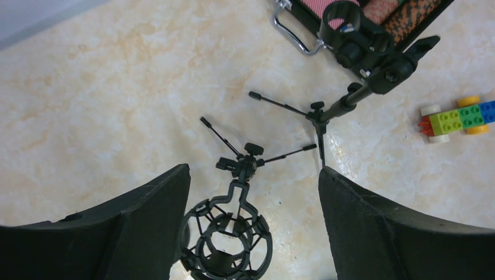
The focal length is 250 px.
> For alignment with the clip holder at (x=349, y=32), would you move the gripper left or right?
Right
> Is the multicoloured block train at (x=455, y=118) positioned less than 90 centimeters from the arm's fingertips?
Yes
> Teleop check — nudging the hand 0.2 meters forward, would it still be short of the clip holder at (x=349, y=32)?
No
